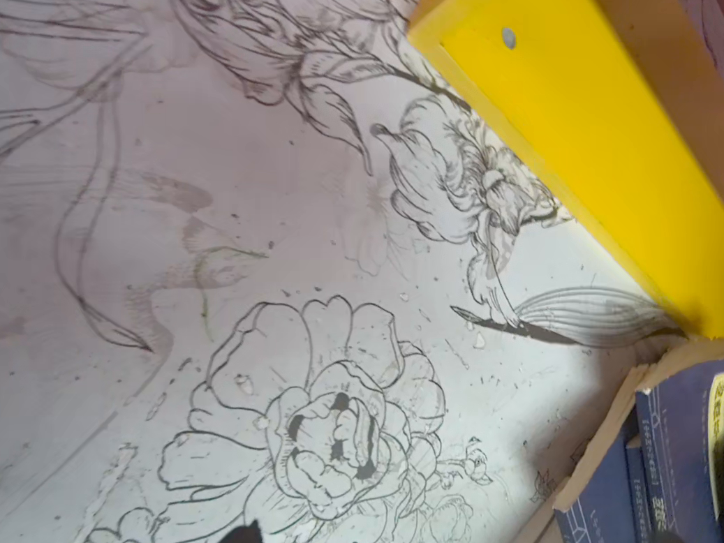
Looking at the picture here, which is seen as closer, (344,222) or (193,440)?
(193,440)

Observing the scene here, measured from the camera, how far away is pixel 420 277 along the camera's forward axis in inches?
8.21

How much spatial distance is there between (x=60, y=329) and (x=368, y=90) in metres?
0.133

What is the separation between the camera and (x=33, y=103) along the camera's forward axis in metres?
0.152

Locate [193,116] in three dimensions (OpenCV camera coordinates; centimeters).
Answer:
(-5.3, -4.8, 17.1)

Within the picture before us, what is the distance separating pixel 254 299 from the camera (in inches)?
6.89

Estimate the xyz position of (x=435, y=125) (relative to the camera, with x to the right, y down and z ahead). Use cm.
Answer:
(3.5, -6.3, 21.8)

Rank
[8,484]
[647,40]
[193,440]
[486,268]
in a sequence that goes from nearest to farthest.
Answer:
1. [8,484]
2. [193,440]
3. [486,268]
4. [647,40]

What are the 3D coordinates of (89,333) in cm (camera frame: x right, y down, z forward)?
(-7.6, 1.7, 15.3)

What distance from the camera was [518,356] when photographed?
23.3 cm

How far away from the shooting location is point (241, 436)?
17.0cm

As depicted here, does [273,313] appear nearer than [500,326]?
Yes

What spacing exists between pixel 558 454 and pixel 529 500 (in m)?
0.031

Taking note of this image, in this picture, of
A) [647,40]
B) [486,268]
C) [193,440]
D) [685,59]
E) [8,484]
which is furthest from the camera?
[685,59]

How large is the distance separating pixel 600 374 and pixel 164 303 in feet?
0.770

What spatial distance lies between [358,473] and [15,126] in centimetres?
14.9

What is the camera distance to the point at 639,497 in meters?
0.221

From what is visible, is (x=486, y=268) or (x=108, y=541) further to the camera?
(x=486, y=268)

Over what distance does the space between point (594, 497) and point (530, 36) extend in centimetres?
22.1

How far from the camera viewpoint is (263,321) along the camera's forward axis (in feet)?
0.578

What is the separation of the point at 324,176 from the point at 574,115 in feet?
0.505

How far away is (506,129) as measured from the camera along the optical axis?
23.0cm

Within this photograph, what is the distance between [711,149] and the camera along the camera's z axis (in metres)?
0.339
